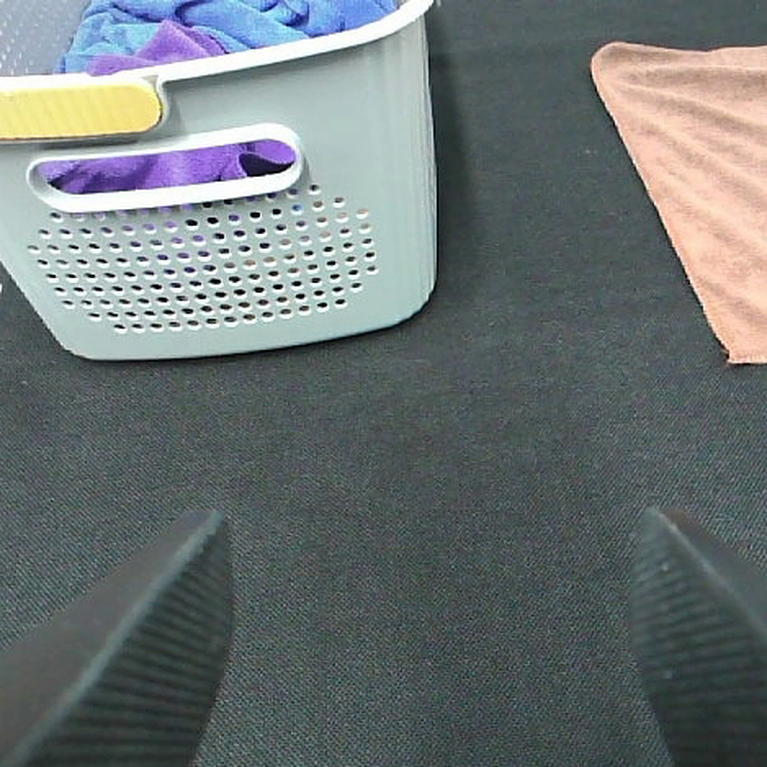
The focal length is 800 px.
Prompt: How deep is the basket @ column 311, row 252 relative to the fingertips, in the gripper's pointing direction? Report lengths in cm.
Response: approximately 31.1 cm

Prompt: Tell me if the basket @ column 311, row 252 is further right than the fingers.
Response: no

